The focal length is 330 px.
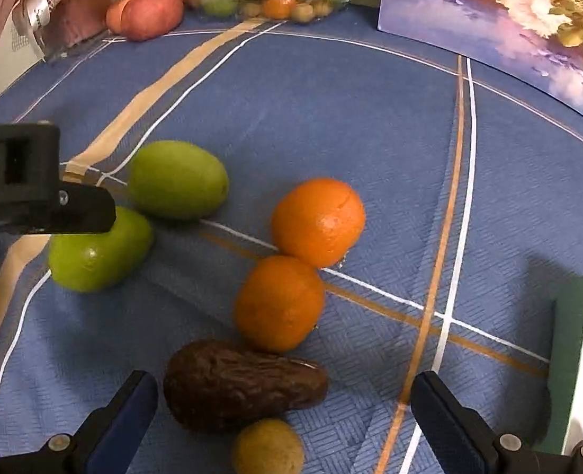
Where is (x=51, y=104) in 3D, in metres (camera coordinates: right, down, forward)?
(-0.251, -0.153, 0.256)

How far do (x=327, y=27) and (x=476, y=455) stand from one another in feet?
1.181

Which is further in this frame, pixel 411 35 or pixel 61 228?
pixel 411 35

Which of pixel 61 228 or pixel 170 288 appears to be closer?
pixel 61 228

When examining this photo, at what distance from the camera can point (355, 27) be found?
0.292 meters

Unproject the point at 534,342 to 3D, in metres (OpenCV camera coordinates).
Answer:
(0.115, 0.044, 0.115)

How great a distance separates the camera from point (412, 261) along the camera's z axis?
139mm

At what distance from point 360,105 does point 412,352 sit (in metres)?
0.157

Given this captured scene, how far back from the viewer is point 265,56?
24.6cm

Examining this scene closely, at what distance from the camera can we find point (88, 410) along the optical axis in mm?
104

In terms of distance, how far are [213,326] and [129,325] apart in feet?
0.130

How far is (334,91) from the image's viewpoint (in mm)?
210

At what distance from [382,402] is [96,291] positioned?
13.8cm

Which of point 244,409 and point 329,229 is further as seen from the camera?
point 329,229

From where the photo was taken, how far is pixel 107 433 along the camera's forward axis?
61mm

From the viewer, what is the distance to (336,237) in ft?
0.388

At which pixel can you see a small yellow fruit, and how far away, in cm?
(268,455), 8.3 cm

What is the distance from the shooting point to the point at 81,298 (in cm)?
13.3

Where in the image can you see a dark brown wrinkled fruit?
[241,386]
